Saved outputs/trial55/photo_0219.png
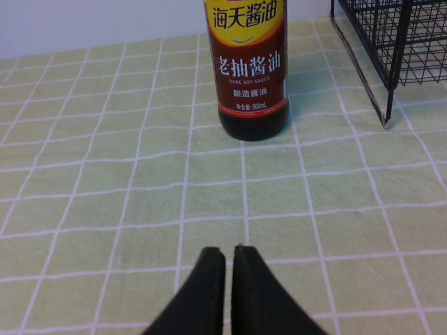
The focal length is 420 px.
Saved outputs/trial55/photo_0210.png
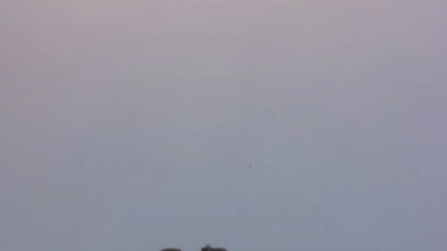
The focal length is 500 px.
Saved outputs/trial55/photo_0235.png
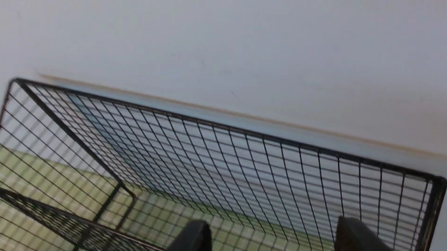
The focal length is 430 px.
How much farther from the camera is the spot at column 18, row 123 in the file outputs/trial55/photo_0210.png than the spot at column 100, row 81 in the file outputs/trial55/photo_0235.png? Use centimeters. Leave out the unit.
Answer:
16.2
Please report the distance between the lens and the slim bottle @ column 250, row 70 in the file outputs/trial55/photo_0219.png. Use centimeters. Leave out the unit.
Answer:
31.6
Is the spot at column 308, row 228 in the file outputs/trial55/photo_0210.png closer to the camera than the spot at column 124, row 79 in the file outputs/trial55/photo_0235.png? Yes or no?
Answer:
no
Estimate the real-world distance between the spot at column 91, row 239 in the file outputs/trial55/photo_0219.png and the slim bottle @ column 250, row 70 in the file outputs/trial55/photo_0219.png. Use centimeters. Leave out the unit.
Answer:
17.1
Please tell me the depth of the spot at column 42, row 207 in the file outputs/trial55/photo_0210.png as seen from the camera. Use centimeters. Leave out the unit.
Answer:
52.4
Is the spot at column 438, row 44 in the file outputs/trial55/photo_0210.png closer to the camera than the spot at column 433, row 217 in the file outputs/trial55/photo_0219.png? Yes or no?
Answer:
no
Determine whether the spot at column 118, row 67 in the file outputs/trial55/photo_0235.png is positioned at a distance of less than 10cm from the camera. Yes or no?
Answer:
no
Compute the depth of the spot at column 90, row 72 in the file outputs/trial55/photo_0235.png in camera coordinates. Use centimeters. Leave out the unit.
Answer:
35.4
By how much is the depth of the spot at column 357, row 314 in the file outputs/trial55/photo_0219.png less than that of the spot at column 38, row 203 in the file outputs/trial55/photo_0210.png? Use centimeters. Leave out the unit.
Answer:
28.0
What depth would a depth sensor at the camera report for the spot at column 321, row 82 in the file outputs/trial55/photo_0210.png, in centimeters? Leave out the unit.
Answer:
56.2
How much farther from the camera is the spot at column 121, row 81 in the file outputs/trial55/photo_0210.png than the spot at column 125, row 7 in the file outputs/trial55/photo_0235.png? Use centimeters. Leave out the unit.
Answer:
28.3
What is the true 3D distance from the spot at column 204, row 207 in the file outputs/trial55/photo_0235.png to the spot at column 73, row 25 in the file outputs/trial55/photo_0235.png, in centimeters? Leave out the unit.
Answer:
30.7
